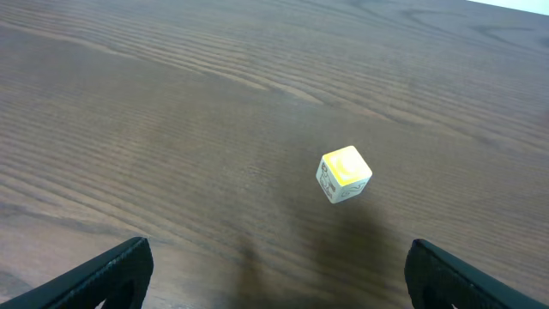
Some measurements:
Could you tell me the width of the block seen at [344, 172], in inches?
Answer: Maybe 1.6 inches.
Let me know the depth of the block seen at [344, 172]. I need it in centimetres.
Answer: About 20.8 centimetres from the camera.
